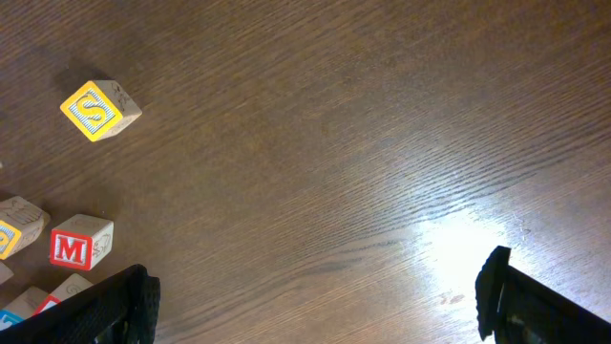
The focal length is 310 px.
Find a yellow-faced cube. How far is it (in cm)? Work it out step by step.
Position in the image: (100, 109)
Edges: (78, 128), (123, 90)
Span in pixels = sqrt((123 - 78)^2 + (128 - 90)^2) = 59 px
Physical span: about 4.1 cm
Depth = focal length * physical span / span in pixels = 310 * 4.1 / 59 = 21.5 cm
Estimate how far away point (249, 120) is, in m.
0.244
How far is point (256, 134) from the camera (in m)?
0.247
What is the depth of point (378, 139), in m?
0.253
